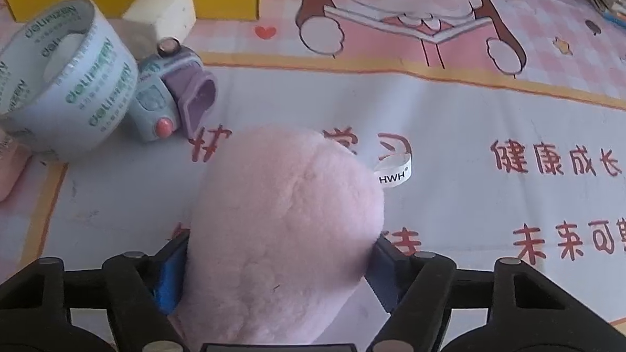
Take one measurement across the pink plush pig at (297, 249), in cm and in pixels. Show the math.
Real size: about 5.5 cm
Endpoints: (191, 229), (367, 263)
Apparent size = sqrt((367 - 191)^2 + (263 - 229)^2) = 179 px
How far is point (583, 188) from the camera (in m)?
0.217
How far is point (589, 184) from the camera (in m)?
0.218
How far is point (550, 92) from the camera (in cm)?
26.8
